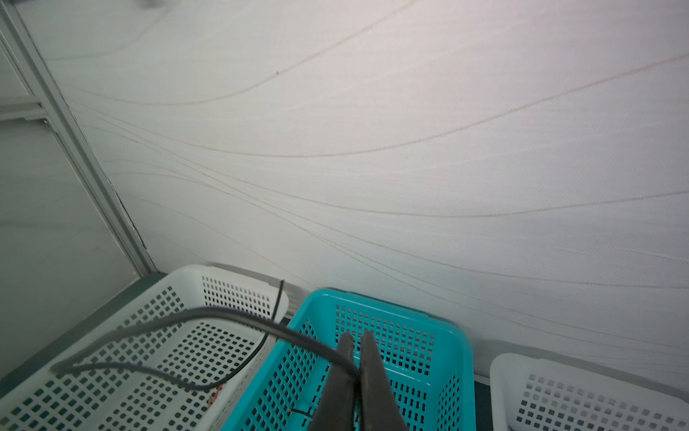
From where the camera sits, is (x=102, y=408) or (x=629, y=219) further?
(x=102, y=408)

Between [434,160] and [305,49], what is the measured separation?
18.4 cm

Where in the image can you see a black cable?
(223,313)

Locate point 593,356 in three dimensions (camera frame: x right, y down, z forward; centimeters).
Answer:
(31.8, 18.7, 32.5)

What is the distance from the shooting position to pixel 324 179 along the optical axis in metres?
0.336

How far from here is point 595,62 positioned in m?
0.196

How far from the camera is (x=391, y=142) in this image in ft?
0.924

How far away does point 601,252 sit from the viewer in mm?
262

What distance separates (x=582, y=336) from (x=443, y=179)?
274 mm

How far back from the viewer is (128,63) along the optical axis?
1.180ft

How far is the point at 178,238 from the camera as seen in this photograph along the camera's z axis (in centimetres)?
54.9

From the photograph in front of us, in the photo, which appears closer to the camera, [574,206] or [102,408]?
[574,206]

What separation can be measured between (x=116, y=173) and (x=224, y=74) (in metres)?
0.400

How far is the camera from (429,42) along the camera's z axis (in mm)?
226

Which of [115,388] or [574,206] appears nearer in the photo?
[574,206]

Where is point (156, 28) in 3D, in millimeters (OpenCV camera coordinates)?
(-263, -219, 317)

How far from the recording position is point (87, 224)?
1.746ft

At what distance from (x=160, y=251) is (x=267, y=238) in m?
0.375
